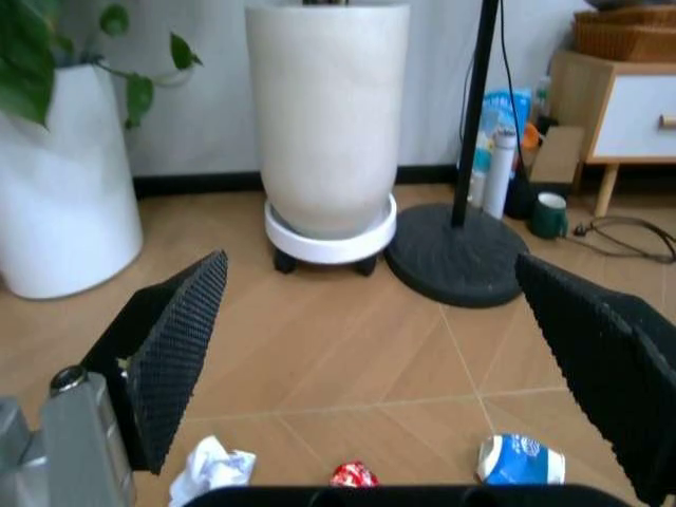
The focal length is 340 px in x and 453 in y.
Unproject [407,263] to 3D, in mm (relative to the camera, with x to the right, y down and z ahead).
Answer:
(188, 14, 898)

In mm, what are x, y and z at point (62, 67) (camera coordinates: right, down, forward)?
(-653, -340, 806)

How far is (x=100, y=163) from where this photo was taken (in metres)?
0.844

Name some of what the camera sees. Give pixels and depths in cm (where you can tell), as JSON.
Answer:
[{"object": "crushed red can", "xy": [354, 474]}, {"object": "packet", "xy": [520, 461], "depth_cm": 52.3}]

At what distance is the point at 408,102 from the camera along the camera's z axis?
1.254 m

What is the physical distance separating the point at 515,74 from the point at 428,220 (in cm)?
60.4

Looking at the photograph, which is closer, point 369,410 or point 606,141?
point 369,410

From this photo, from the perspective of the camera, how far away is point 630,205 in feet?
3.986

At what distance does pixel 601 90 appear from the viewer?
999mm

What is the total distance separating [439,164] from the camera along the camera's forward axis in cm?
134.5

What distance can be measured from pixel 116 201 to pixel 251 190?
49.8 centimetres

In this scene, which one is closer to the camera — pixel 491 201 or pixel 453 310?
pixel 453 310

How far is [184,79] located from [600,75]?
1.314 meters

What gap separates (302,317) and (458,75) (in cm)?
89.5

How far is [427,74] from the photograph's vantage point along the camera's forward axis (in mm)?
1219

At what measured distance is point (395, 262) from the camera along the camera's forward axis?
0.921m

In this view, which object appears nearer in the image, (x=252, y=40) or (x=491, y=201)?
(x=252, y=40)

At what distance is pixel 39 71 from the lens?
0.612 metres
